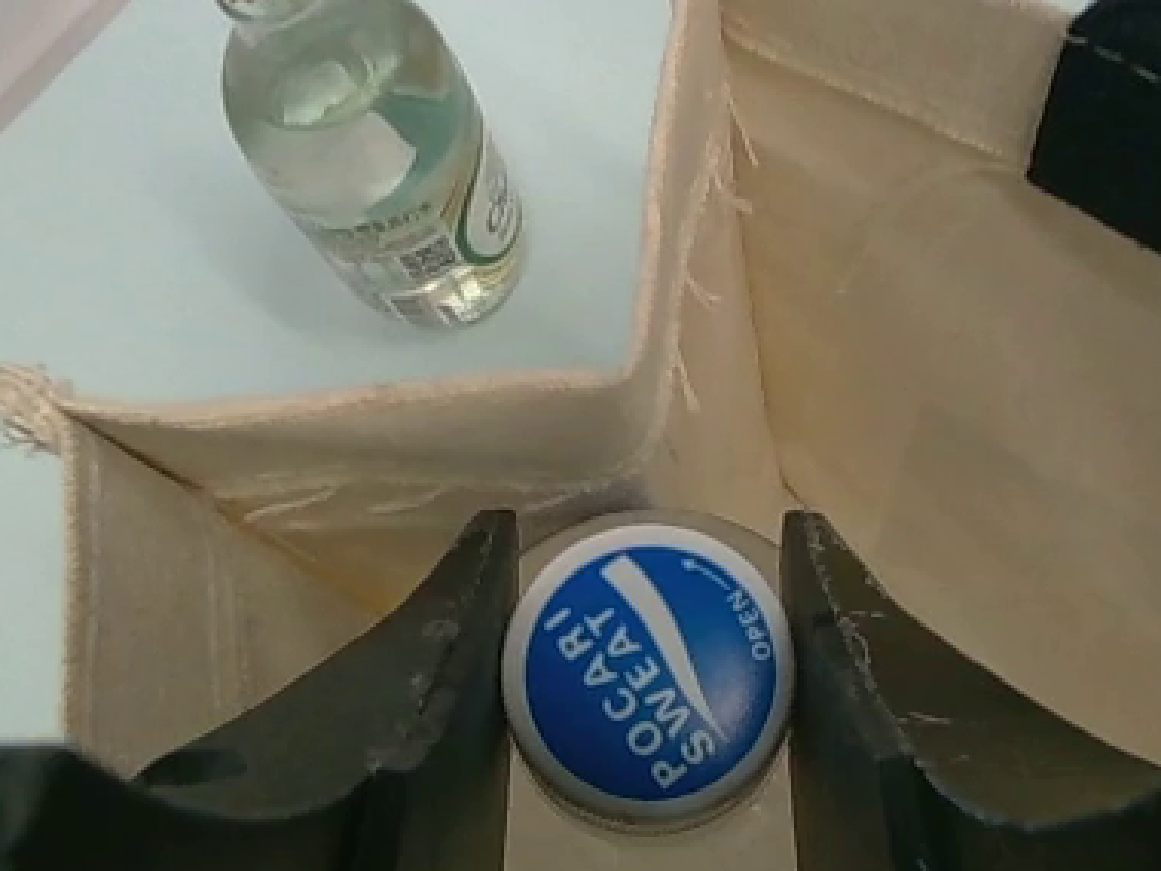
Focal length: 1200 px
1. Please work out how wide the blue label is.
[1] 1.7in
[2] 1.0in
2
